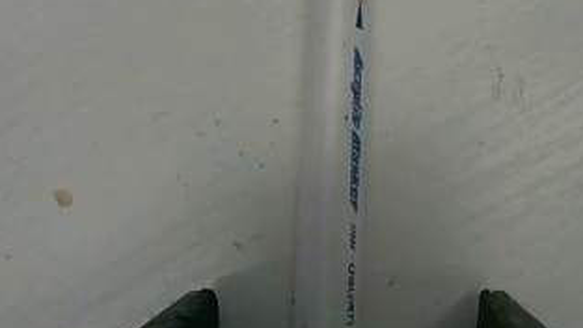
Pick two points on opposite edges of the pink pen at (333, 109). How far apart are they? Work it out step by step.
Actual span ≈ 1.3 cm
Opposite edges: (304, 108), (365, 111)
Span in the image = √((365 − 304)² + (111 − 108)²) = 61 px
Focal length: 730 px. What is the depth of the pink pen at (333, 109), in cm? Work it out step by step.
Depth = focal length × actual span / span in the image = 730 × 1.3 / 61 = 15.6 cm
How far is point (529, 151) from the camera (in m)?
0.154
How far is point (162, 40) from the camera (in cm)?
15.6
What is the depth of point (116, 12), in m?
0.156
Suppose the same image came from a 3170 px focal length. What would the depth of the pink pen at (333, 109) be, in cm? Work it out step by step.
Depth = focal length × actual span / span in the image = 3170 × 1.3 / 61 = 67.6 cm
